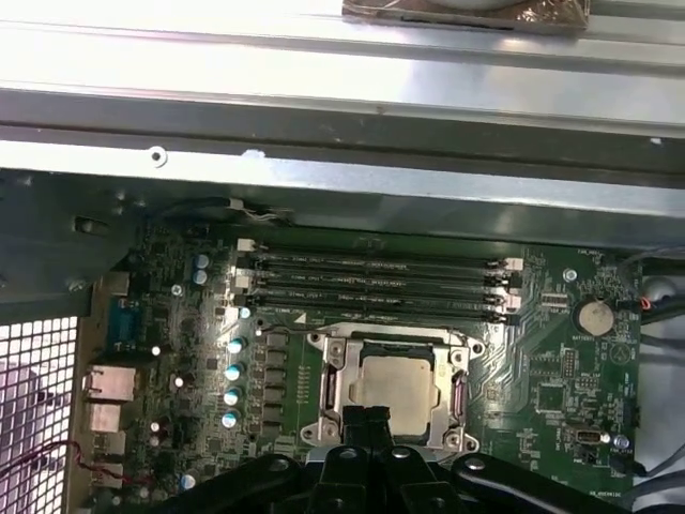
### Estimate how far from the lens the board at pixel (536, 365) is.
24.5 centimeters

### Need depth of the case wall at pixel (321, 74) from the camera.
27.8 centimeters

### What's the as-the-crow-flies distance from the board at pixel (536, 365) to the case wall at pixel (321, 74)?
22.5 centimeters

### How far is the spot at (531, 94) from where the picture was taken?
27.9 centimeters

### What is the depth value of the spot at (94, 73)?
27.4 centimeters

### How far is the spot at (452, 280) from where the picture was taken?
24.5 centimeters

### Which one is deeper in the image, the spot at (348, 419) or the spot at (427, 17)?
the spot at (427, 17)

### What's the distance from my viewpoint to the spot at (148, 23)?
27.7 centimeters

